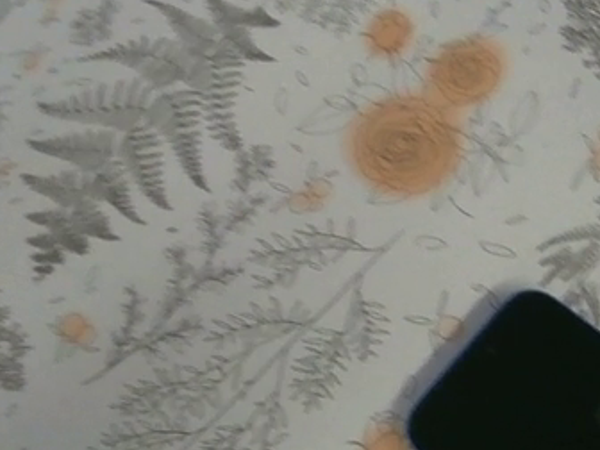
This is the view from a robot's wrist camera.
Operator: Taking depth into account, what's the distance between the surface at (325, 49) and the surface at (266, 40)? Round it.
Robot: Around 1 inch.
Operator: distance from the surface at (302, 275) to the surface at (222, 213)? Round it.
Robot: Straight line: 2 inches.
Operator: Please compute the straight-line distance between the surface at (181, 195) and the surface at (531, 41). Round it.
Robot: 6 inches or so.
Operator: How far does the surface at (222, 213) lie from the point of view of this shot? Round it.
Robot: 13 inches.
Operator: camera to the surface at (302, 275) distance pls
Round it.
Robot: 12 inches or so.
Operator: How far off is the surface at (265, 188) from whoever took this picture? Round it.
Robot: Depth: 13 inches.
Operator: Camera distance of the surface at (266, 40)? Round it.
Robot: The camera is 14 inches from the surface at (266, 40).
